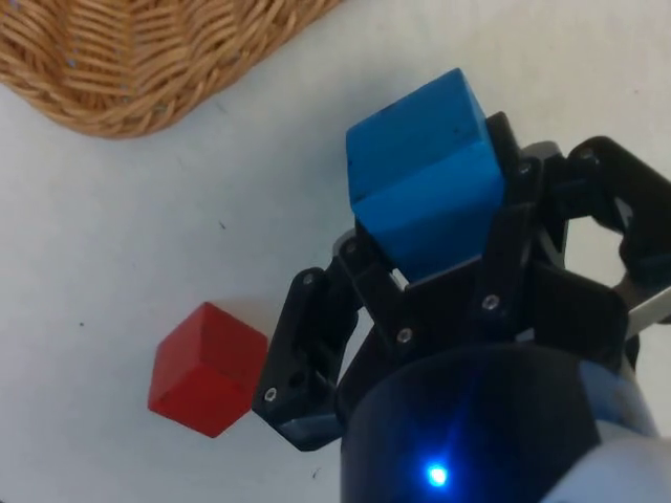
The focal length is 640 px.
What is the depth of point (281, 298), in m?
0.387
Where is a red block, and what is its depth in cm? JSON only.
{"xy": [208, 364], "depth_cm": 35.1}
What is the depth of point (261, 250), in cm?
36.3
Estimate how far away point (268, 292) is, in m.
0.384
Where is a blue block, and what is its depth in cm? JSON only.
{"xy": [427, 183], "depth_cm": 18.5}
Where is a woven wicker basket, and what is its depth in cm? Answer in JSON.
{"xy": [115, 68], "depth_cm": 24.8}
